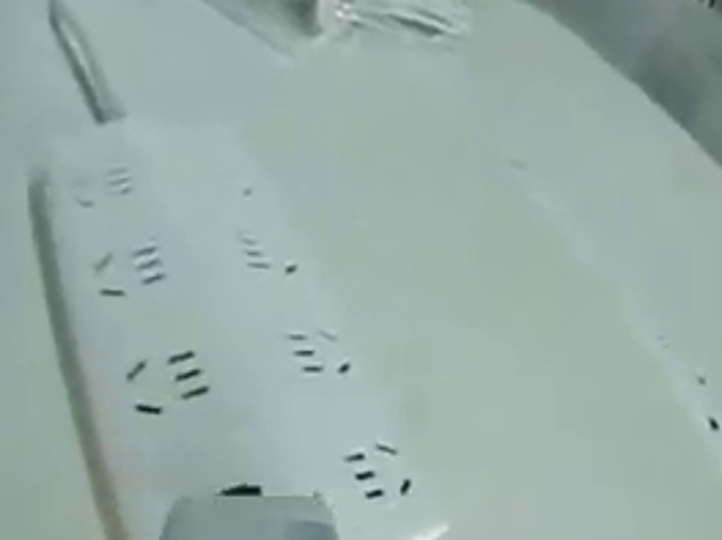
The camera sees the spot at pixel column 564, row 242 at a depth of 36.7 cm.
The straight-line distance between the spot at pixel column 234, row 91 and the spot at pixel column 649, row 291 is 30.7 cm.
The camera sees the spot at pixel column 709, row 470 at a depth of 27.6 cm.
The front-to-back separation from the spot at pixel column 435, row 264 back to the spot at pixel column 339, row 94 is 9.3 cm.
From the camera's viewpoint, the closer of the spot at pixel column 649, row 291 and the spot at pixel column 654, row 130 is the spot at pixel column 649, row 291.
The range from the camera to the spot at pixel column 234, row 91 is 34.2 cm.
